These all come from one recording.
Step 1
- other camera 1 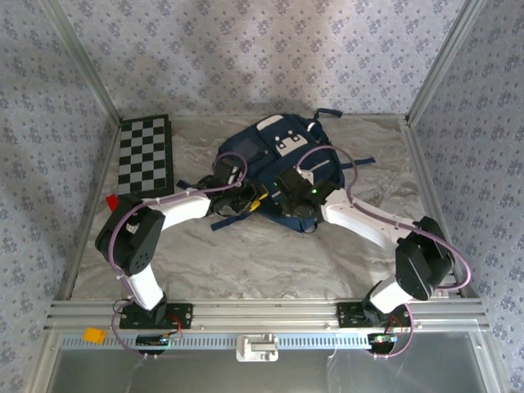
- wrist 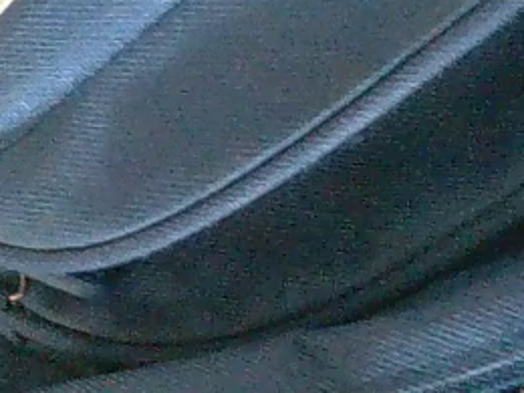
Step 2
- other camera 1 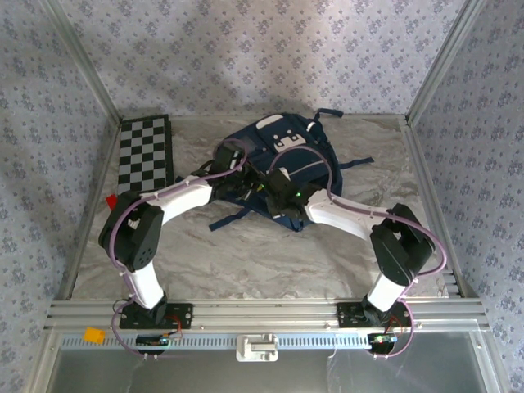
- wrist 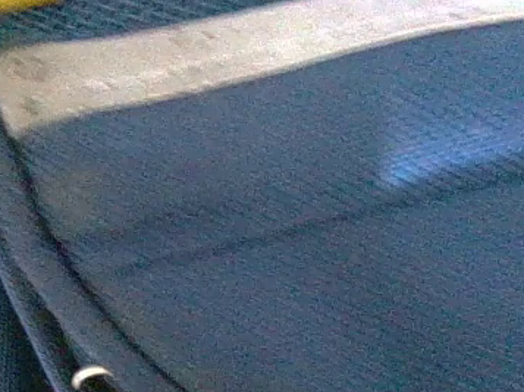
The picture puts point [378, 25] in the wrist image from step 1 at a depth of 12 cm.
